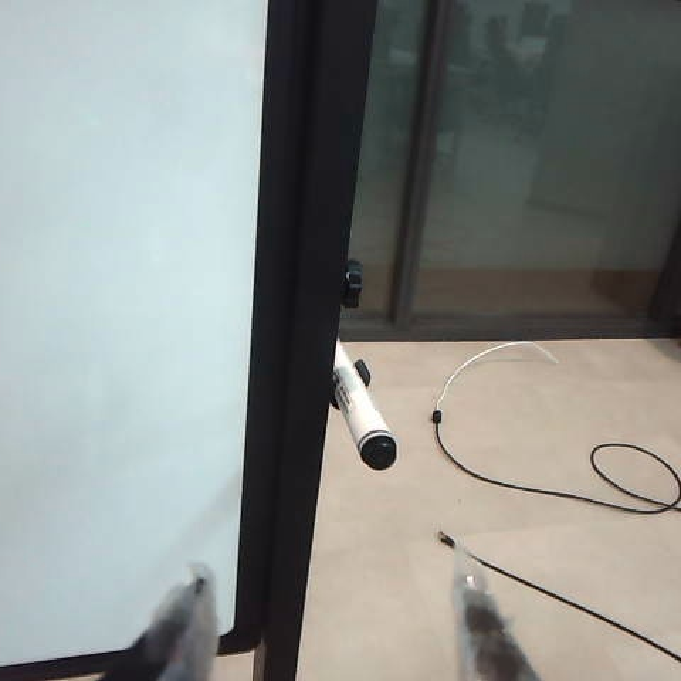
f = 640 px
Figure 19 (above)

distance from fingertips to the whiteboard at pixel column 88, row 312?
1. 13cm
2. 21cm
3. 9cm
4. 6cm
2. 21cm
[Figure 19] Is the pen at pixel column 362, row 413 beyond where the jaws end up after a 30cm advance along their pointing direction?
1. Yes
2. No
2. No
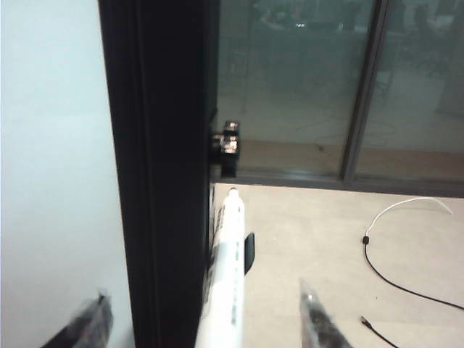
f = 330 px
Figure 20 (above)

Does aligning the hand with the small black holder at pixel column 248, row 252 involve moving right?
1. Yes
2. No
1. Yes
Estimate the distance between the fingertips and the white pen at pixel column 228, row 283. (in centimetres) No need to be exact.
3cm
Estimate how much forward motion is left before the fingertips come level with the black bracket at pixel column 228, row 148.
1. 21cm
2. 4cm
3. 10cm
2. 4cm
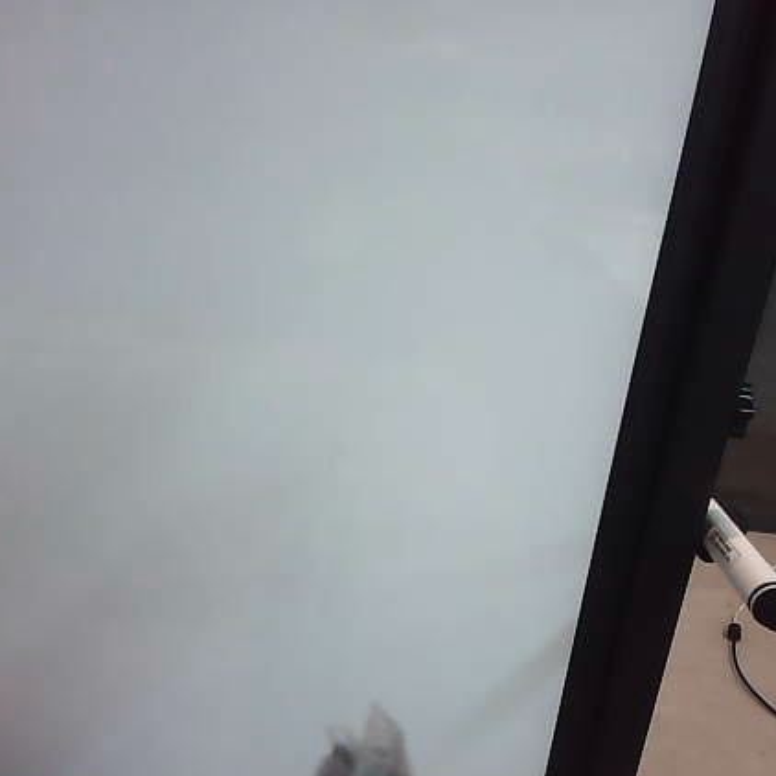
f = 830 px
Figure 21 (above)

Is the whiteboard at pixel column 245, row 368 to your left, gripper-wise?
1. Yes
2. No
1. Yes
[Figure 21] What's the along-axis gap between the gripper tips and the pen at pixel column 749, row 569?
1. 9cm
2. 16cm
2. 16cm
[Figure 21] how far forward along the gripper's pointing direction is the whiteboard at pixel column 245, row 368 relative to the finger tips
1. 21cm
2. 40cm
1. 21cm
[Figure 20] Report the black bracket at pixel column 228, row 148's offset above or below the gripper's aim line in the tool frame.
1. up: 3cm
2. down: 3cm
1. up: 3cm
